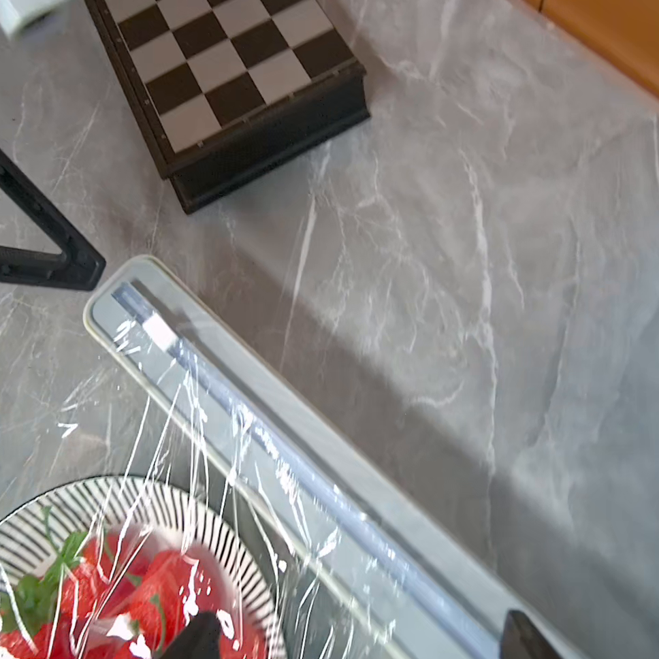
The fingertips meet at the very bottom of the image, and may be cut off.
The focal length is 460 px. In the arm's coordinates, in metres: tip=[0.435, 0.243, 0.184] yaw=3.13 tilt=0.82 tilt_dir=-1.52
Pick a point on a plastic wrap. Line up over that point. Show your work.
Plastic wrap: pixel (224, 527)
Going straight down, the gripper lands at: (377, 594)
Error right in the image ≈ -0.082 m
Error up in the image ≈ 0.028 m
Image right, in the arm's axes = (cos(yaw), sin(yaw)) = (cos(3.13), sin(3.13)) = (-1.000, 0.012)
Image up, in the arm's axes = (-sin(yaw), cos(yaw)) = (-0.012, -1.000)
Move = error right * image right + error up * image up = -0.082 * (-1.000, 0.012) + 0.028 * (-0.012, -1.000) = (0.082, -0.029) m
New position = tip + move = (0.435, 0.243) + (0.082, -0.029) = (0.517, 0.214) m
Length of the move = sqrt(0.082^2 + (-0.029)^2) = 0.087 m
Lined up before moving (within 0.02 m)? 0.087 >= 0.02, so no
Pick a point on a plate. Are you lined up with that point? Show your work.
Plate: pixel (11, 553)
Going straight down, the gripper lands at: (377, 594)
Error right in the image ≈ -0.199 m
Error up in the image ≈ 0.015 m
Image right, in the arm's axes = (cos(yaw), sin(yaw)) = (cos(3.13), sin(3.13)) = (-1.000, 0.012)
Image up, in the arm's axes = (-sin(yaw), cos(yaw)) = (-0.012, -1.000)
Move = error right * image right + error up * image up = -0.199 * (-1.000, 0.012) + 0.015 * (-0.012, -1.000) = (0.199, -0.017) m
New position = tip + move = (0.435, 0.243) + (0.199, -0.017) = (0.634, 0.226) m
Length of the move = sqrt(0.199^2 + (-0.017)^2) = 0.200 m
Lined up (within 0.02 m)? 0.200 >= 0.02, so no
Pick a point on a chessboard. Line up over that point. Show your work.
Chessboard: pixel (237, 68)
Going straight down, the gripper lands at: (377, 594)
Error right in the image ≈ -0.099 m
Error up in the image ≈ 0.328 m
Image right, in the arm's axes = (cos(yaw), sin(yaw)) = (cos(3.13), sin(3.13)) = (-1.000, 0.012)
Image up, in the arm's axes = (-sin(yaw), cos(yaw)) = (-0.012, -1.000)
Move = error right * image right + error up * image up = -0.099 * (-1.000, 0.012) + 0.328 * (-0.012, -1.000) = (0.095, -0.329) m
New position = tip + move = (0.435, 0.243) + (0.095, -0.329) = (0.530, -0.086) m
Length of the move = sqrt(0.095^2 + (-0.329)^2) = 0.342 m
Lined up before moving (within 0.02 m)? 0.342 >= 0.02, so no
